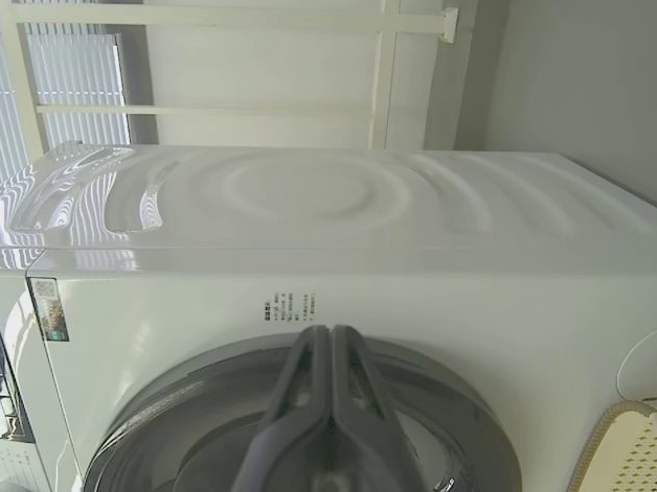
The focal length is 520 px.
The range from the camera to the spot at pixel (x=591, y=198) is 70.0 centimetres.
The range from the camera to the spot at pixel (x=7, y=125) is 141.9 centimetres.
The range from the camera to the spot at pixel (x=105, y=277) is 44.3 centimetres.
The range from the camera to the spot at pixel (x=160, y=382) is 47.4 centimetres.
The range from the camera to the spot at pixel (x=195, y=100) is 132.9 centimetres.
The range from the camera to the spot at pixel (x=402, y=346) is 49.0 centimetres.
